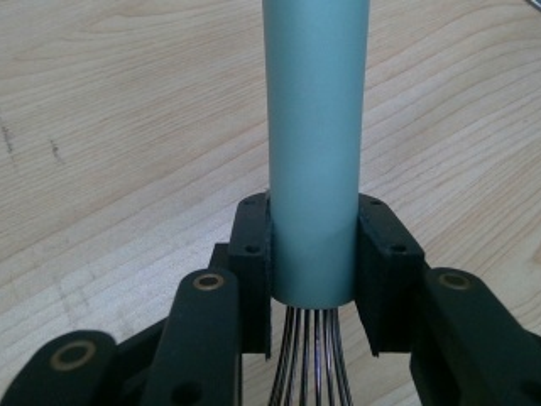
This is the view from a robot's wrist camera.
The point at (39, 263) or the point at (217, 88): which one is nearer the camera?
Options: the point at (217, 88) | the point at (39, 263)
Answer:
the point at (39, 263)
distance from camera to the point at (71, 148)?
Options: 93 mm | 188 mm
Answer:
188 mm
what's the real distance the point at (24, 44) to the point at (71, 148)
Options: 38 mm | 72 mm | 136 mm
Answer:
72 mm
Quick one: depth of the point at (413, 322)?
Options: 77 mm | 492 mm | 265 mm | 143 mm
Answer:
77 mm
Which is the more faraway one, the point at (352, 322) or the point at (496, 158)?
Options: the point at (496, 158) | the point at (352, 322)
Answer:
the point at (496, 158)
